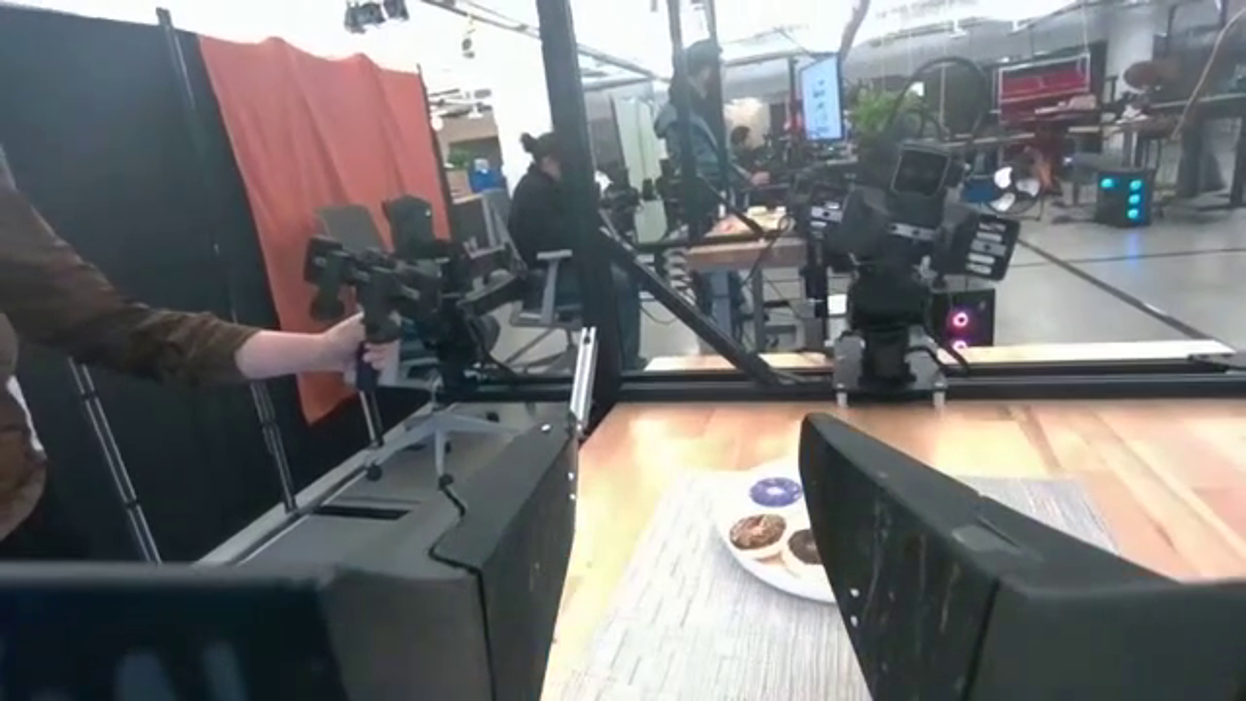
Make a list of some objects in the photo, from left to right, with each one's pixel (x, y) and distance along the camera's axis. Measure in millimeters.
black curtain: [96, 129], 1827 mm
orange cloth: [308, 133], 2493 mm
gray woven placemat: [684, 622], 450 mm
white plate: [732, 501], 560 mm
donut: [756, 536], 502 mm
donut: [769, 491], 566 mm
black computer tower: [1124, 199], 4488 mm

